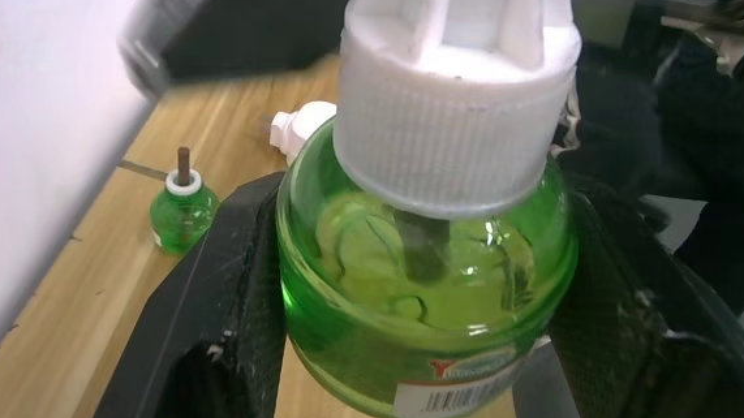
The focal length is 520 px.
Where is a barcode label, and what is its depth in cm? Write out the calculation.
Location: (420, 401)
Endpoints: (394, 407), (511, 383)
Size in pixels = √((511 − 394)² + (407 − 383)²) = 119 px
True size ≈ 1.7 cm
Depth = focal length × true size ÷ size in pixels = 520 × 1.7 ÷ 119 = 7.4 cm
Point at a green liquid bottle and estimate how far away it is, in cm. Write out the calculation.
Location: (416, 358)
Endpoints: (280, 254), (556, 307)
Size in pixels = √((556 − 280)² + (307 − 254)²) = 281 px
True size ≈ 3.8 cm
Depth = focal length × true size ÷ size in pixels = 520 × 3.8 ÷ 281 = 7.0 cm
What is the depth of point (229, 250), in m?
0.067
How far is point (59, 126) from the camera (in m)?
0.296
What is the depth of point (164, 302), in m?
0.061
